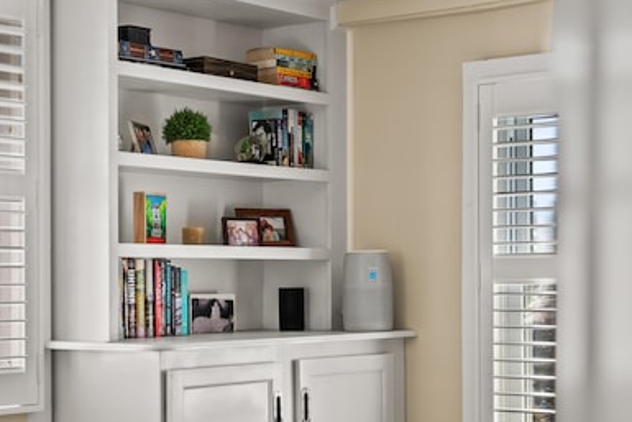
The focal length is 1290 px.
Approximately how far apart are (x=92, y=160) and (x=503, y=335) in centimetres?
180

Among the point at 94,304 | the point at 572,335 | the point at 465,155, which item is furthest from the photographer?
the point at 465,155

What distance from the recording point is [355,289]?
17.4 ft

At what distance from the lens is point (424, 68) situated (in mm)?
5434

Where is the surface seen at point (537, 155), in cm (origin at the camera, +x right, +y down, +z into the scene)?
(86, -22, 512)

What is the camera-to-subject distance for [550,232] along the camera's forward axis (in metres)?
5.04

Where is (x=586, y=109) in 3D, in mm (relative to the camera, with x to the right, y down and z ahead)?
(293, -110, 1428)

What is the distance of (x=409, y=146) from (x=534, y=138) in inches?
22.6

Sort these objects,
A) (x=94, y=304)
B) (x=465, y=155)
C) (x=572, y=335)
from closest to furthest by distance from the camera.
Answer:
(x=572, y=335), (x=94, y=304), (x=465, y=155)

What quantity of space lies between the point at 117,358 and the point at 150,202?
677mm

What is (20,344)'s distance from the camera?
4.45 meters

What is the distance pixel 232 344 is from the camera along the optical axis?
456 cm

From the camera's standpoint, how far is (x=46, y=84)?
4.58m

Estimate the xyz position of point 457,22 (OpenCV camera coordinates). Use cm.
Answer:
(57, -77, 535)

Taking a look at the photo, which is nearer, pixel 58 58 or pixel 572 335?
pixel 572 335

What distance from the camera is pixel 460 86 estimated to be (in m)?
5.34

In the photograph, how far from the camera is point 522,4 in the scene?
518cm

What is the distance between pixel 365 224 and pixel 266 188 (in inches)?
18.1

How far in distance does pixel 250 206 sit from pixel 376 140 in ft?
2.00

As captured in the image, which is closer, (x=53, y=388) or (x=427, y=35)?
(x=53, y=388)

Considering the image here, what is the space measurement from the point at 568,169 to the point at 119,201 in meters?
3.56

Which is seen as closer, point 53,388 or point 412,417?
point 53,388

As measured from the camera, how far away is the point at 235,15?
17.5 feet
